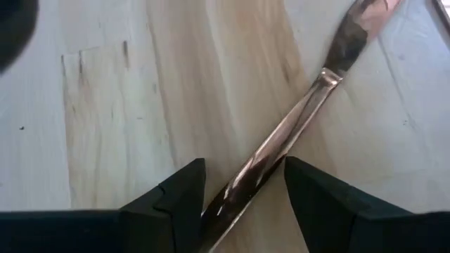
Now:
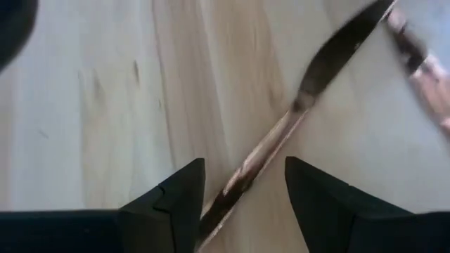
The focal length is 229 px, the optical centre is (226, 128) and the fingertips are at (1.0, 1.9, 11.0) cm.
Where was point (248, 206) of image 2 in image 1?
[265, 202]
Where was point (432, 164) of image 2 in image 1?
out of view
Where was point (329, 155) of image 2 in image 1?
[358, 141]
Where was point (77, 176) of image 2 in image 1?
[62, 173]
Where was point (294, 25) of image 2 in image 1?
out of view
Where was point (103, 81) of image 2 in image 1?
[88, 64]
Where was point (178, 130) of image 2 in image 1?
[177, 118]
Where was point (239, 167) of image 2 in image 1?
[250, 158]
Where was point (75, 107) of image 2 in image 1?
[57, 95]
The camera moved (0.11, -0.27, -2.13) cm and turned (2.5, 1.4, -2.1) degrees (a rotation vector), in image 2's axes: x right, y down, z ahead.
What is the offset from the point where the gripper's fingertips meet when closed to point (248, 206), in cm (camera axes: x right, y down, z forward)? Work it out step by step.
Same point in image 1: (265, 202)
Lens distortion: small
Without the rotation = (265, 202) rotated by (-2.5, -1.4, 2.1) degrees = (257, 214)
Shift in x = 257 - 248 = 9 px, too small to triangulate
Depth by eye ≈ 12.6 cm
Right of the camera = (x - centre x) * depth / focal length = (248 - 226) * 12.6 / 229 = 1.2 cm
Down from the camera = (y - centre y) * depth / focal length = (206 - 128) * 12.6 / 229 = 4.3 cm
Offset = (right, down, depth) - fingertips = (1.2, 4.3, 12.6) - (1.0, 1.9, 11.0) = (0.2, 2.4, 1.6) cm
Between the fingers? no
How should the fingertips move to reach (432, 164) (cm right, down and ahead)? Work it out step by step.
Same point in image 1: out of view, so can't triangulate
Depth by eye ≈ 13.1 cm
Right of the camera ≈ 12.0 cm
Down from the camera ≈ 2.1 cm
Offset = (right, down, depth) - fingertips = (12.0, 2.1, 13.1) - (1.0, 1.9, 11.0) = (11.0, 0.2, 2.1) cm
Between the fingers? no
